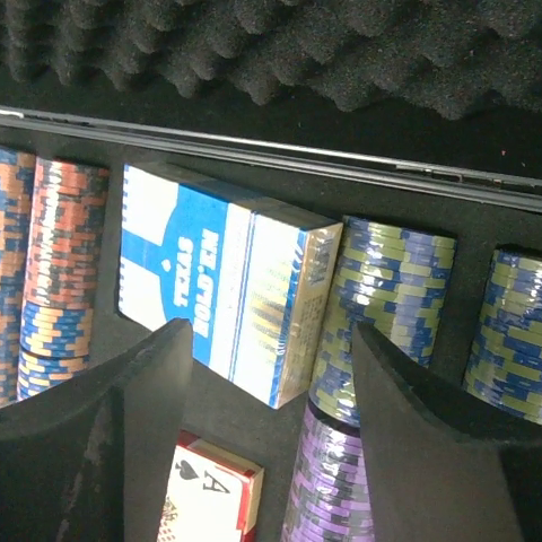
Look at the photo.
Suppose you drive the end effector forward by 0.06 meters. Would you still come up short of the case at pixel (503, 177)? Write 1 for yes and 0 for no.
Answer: 0
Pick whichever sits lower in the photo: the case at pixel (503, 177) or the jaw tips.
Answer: The jaw tips are lower in the photo.
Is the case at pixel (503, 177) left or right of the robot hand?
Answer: I'm going with right.
